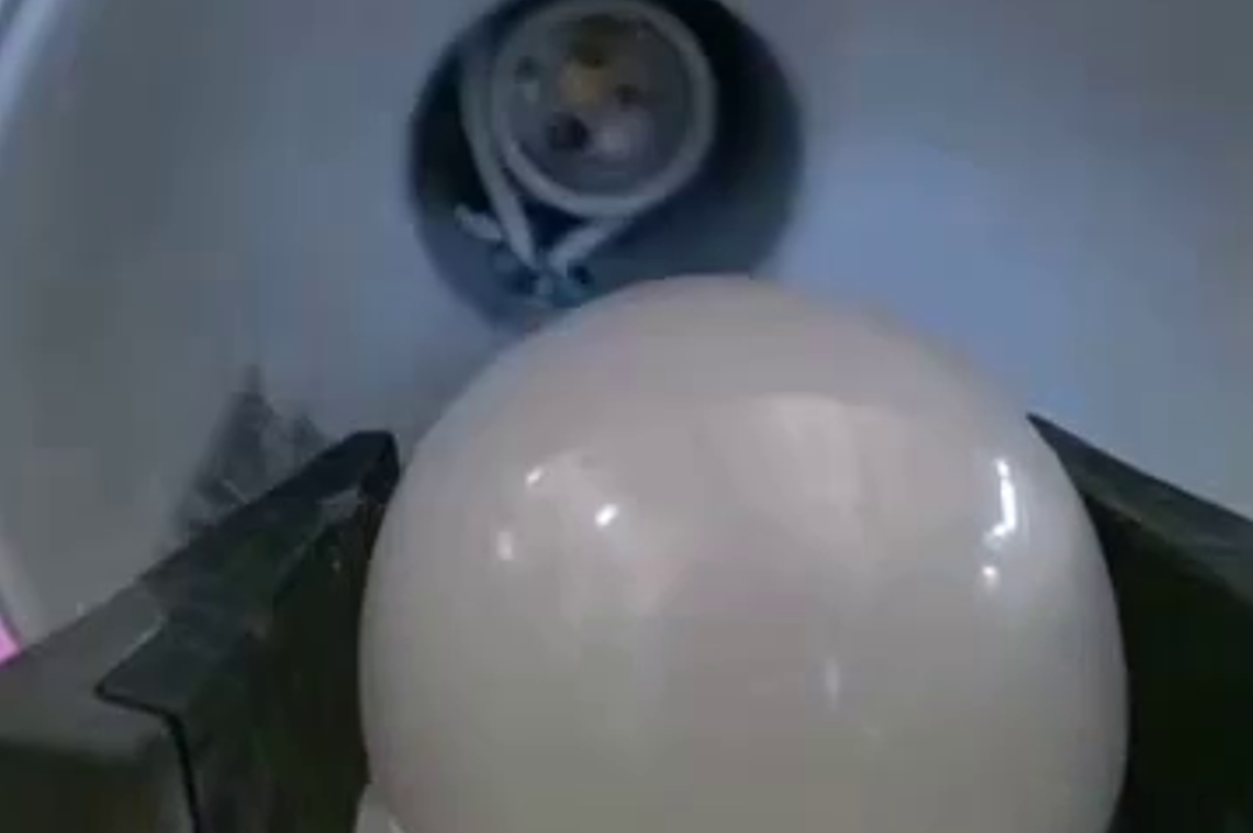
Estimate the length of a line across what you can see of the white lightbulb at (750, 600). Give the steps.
Real size ≈ 5.4 cm
Opposite edges: (365, 600), (1114, 600)
Apparent size = 1114 − 365 = 749 px
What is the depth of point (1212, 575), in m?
0.074
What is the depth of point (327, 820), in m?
0.084
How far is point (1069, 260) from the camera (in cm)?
14.0
